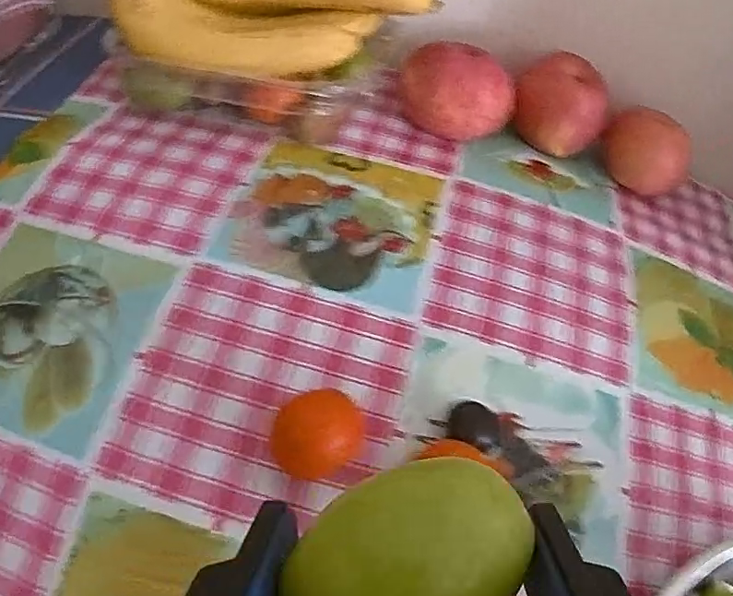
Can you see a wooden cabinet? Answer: nope
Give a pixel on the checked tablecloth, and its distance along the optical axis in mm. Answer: (171, 316), 272 mm
